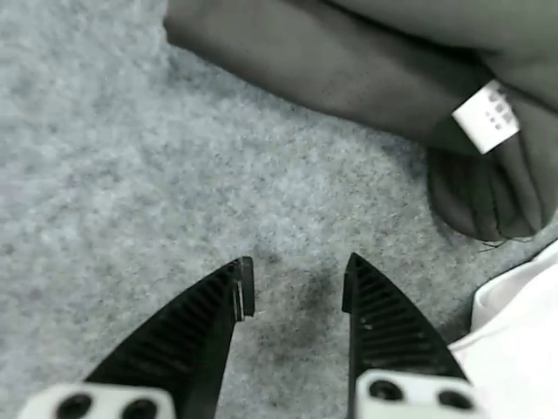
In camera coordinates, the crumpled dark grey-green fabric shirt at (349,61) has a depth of 10.4 cm.
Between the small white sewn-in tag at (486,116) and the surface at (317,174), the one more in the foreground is the small white sewn-in tag at (486,116).
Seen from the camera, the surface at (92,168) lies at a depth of 11.4 cm.
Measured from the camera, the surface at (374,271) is 11.5 cm away.
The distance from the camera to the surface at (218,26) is 9.3 cm.
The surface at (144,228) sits 12.1 cm from the camera.
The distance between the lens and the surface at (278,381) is 14.5 cm.
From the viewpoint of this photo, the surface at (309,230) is 13.2 cm away.
